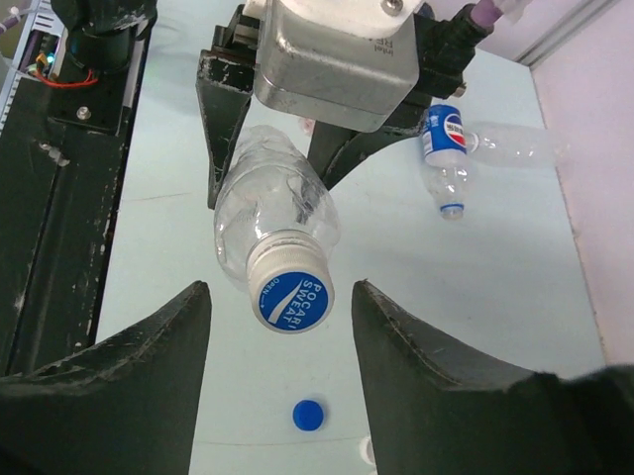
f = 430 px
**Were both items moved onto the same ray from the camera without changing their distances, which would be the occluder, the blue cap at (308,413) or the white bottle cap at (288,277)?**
the white bottle cap

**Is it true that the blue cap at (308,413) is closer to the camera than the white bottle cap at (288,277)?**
no

